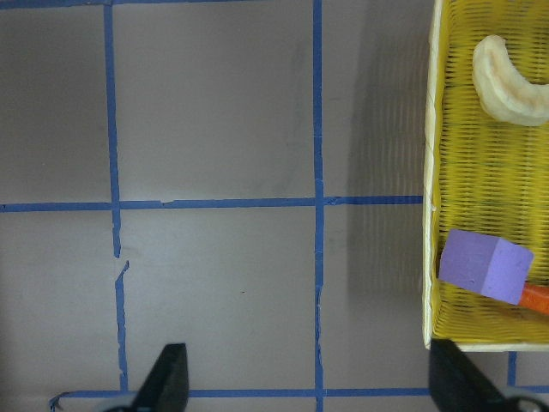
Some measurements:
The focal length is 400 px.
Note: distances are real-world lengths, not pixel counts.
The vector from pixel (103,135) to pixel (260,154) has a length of 187 mm.
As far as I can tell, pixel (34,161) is 476 mm from the camera.
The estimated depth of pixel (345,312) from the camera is 485 mm.
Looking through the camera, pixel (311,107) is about 462 mm away.
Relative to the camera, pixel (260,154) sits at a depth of 469 mm.
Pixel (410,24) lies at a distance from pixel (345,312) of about 344 mm.
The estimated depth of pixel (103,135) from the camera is 471 mm.
